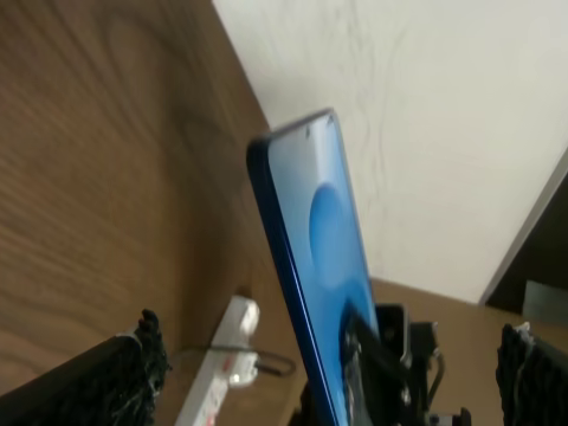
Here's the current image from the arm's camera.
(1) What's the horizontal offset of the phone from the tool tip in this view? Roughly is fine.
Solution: left 14 millimeters
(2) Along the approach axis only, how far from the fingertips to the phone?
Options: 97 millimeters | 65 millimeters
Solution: 65 millimeters
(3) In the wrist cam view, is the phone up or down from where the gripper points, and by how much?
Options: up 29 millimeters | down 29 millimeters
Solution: up 29 millimeters
